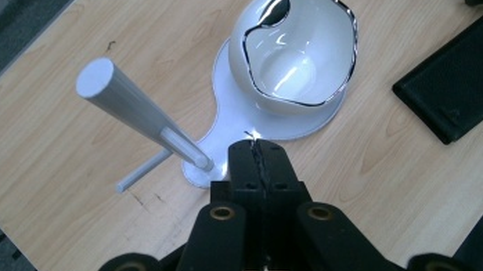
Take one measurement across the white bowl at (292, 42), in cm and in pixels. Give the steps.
Physical span ≈ 13.4 cm
Opposite edges: (229, 49), (356, 49)
Apparent span = 356 - 229 = 127 px
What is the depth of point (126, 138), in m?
0.389
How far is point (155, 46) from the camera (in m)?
0.412
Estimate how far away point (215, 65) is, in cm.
38.7
